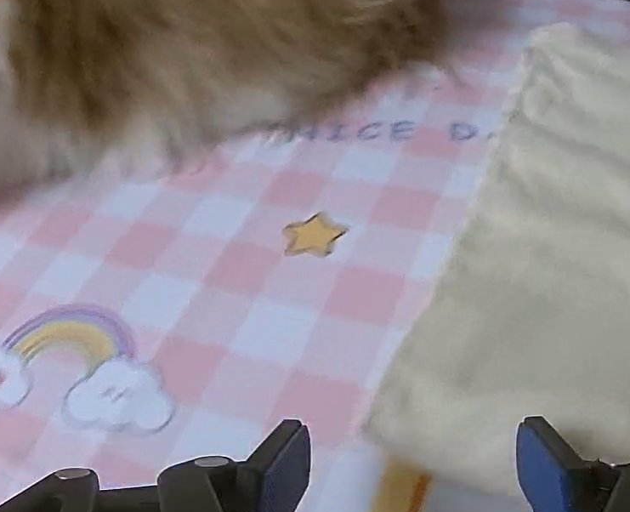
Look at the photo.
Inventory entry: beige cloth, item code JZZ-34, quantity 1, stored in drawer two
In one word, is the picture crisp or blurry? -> Blurry
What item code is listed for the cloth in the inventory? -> The item code listed for the cloth is JZZ-34.
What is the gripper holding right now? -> Nothing, its jaws are empty
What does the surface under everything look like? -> It is a pink and white checked surface decorated with cartoon drawings.
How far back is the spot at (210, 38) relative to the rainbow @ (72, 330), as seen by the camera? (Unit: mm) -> 63 millimeters.
